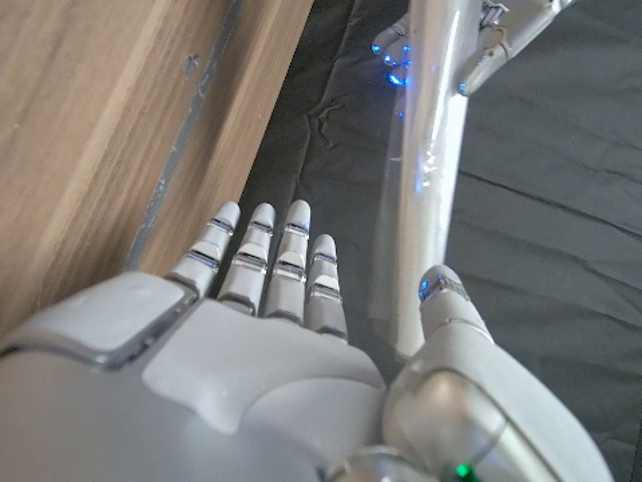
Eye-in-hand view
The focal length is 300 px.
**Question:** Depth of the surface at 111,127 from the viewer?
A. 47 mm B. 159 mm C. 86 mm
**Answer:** B

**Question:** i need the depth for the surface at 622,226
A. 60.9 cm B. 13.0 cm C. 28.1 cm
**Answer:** A

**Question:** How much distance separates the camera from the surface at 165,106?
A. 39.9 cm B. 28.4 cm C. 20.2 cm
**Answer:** C

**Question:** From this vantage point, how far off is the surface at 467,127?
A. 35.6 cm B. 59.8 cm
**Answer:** B

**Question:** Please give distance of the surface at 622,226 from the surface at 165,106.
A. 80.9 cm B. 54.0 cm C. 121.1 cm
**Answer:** A

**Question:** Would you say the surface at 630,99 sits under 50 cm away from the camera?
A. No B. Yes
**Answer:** A

